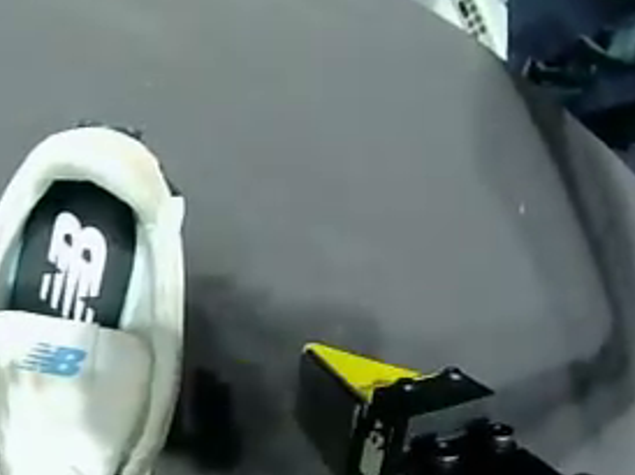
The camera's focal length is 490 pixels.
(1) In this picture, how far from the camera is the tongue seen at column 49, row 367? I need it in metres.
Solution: The camera is 0.169 metres from the tongue seen at column 49, row 367.
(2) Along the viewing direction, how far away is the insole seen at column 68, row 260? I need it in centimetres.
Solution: Estimated at 18.2 centimetres.
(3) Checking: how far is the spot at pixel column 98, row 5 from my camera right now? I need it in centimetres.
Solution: That's 27.1 centimetres.
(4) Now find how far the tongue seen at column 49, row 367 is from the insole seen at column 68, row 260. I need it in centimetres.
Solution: 4.6 centimetres
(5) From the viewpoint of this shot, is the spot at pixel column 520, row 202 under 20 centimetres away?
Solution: No.
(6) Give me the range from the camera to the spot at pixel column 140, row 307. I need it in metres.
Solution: It's about 0.194 metres away.
